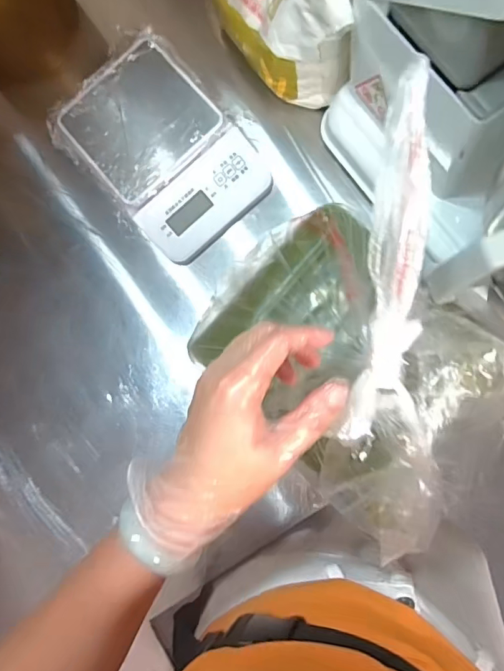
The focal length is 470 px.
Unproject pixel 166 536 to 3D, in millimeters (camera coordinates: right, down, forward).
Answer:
(-50, 117, 275)

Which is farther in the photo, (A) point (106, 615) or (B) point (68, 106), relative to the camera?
(B) point (68, 106)

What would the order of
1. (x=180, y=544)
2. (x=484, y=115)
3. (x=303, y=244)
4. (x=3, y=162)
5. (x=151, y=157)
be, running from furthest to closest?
(x=3, y=162) > (x=151, y=157) > (x=303, y=244) > (x=484, y=115) > (x=180, y=544)

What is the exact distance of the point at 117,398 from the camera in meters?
0.567

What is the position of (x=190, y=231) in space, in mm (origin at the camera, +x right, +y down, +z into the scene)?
(-71, -121, 555)

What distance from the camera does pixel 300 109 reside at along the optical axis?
1.872 feet

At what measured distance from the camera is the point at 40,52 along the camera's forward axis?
634 mm

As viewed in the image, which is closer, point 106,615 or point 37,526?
point 106,615

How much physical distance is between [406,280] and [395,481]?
152mm

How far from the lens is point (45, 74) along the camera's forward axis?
0.665 meters

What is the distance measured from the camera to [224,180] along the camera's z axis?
1.802ft

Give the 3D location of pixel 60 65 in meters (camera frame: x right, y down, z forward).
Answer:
(-0.256, -0.362, 0.656)

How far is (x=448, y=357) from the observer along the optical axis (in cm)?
35.4

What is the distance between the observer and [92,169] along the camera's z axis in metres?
0.561

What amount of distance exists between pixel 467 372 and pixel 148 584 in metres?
0.266

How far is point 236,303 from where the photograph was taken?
429mm

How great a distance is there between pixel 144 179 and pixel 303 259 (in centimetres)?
24.2

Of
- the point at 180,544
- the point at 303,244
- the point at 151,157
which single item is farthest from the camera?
the point at 151,157

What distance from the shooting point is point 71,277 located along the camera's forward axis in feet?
1.920

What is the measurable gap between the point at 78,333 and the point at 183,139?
25.7 cm

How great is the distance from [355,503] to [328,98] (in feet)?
1.439

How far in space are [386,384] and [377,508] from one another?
12.3 cm

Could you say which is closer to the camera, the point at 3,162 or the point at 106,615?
the point at 106,615
